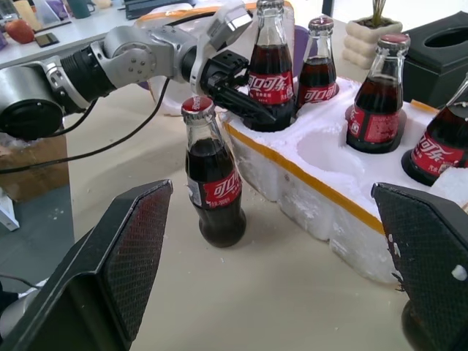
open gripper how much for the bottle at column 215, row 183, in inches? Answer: 1.9 in
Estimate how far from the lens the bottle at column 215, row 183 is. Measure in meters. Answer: 0.274 m
